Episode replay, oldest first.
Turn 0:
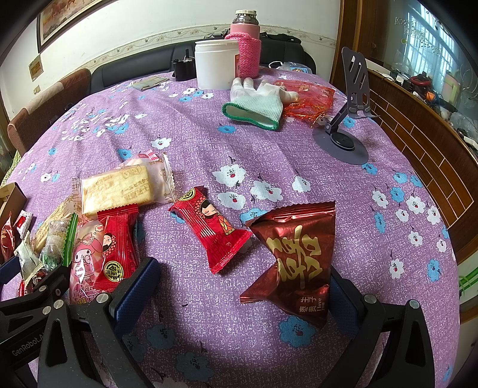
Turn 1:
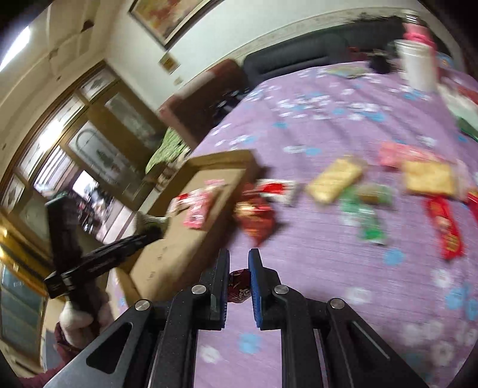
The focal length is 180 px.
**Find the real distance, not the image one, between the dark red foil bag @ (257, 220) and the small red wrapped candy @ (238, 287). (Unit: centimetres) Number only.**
10.8

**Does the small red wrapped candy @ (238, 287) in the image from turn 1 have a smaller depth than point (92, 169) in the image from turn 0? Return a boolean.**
true

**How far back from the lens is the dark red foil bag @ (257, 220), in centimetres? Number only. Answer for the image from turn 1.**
21.1

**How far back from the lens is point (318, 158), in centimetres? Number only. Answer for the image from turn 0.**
18.0

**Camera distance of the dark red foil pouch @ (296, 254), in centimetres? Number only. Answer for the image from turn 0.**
8.8

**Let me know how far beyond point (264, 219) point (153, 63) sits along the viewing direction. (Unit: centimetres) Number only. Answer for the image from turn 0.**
86.8

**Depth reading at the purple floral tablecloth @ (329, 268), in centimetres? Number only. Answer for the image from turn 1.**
15.0

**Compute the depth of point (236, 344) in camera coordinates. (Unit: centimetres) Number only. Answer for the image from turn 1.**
14.9

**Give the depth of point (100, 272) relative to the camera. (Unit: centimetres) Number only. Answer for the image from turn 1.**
14.0

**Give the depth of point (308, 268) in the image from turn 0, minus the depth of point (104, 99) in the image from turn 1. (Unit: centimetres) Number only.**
-205.8

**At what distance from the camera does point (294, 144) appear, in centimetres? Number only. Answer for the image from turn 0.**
19.1

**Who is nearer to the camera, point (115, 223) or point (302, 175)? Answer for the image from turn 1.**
point (302, 175)

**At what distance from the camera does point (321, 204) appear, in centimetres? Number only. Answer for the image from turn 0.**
9.3

